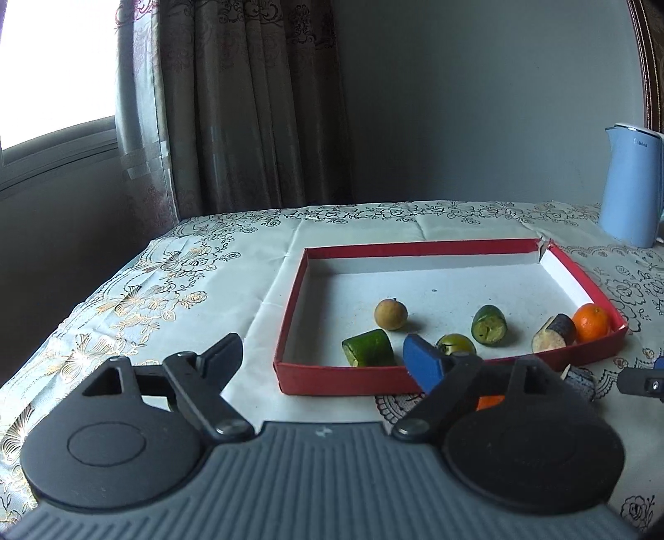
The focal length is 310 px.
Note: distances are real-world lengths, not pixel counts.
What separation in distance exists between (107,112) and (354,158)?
97.8cm

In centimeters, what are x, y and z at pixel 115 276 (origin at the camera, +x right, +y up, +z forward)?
(-33.7, -2.3, 42.0)

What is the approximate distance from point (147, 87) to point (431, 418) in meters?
0.771

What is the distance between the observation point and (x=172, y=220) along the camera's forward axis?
0.656 m

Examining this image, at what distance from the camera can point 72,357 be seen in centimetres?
24.2

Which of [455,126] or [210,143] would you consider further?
[455,126]

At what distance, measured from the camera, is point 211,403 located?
2.75 inches

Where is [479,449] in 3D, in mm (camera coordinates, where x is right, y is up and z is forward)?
(31, -37, 48)

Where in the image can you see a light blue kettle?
(631, 187)

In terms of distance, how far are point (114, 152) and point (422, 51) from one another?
1102 millimetres

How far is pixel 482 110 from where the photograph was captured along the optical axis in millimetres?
920

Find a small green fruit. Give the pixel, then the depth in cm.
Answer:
(455, 344), 19.8 cm

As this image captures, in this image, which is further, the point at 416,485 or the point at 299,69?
the point at 299,69

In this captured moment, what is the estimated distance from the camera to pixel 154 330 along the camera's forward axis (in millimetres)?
289

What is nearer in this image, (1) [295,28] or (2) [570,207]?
(2) [570,207]

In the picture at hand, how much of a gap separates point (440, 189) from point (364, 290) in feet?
3.173

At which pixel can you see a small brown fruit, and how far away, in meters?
(390,315), 0.256 meters

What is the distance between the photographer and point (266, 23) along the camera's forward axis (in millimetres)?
705

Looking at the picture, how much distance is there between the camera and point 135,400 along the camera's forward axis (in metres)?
0.063

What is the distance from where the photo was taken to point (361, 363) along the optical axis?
20.2cm

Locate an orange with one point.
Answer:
(591,322)

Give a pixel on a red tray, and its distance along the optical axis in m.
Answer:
(345,380), 0.195 m
